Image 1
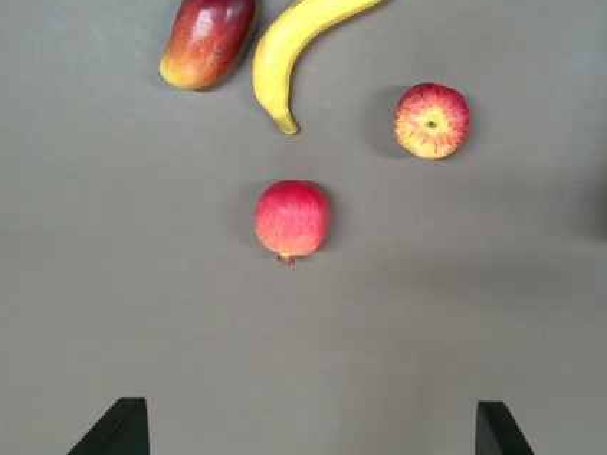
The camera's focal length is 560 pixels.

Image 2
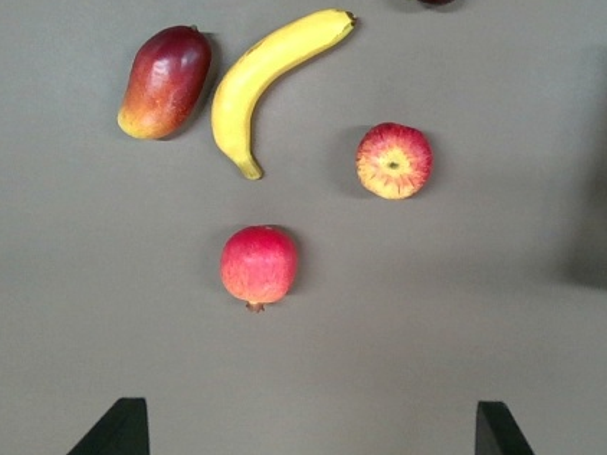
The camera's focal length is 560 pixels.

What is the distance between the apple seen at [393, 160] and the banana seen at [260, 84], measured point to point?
A string stretched from the apple seen at [393, 160] to the banana seen at [260, 84] would measure 5.9 in.
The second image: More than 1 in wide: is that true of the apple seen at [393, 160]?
yes
